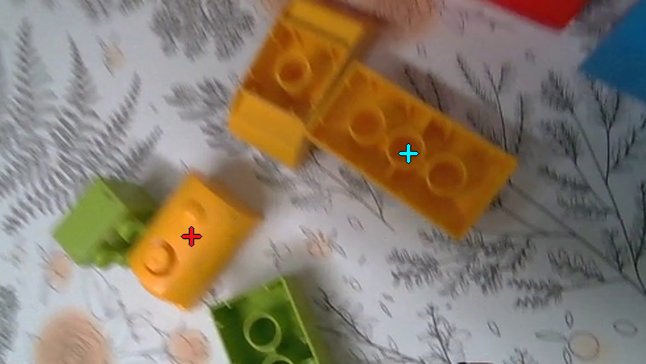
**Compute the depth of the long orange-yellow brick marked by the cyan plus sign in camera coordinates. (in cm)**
17.6

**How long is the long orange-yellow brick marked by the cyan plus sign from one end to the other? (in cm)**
6.3

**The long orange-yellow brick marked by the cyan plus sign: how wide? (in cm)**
3.1

